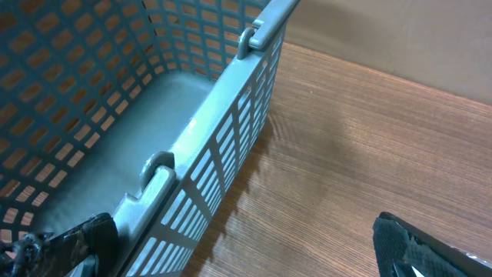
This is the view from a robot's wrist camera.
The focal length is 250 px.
TCP lateral offset to the basket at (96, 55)	Left 0.21 m.
Cam view up-or-down from the gripper's centerline for the basket	Up.
approach-axis distance from fingertips to the basket	0.29 m.
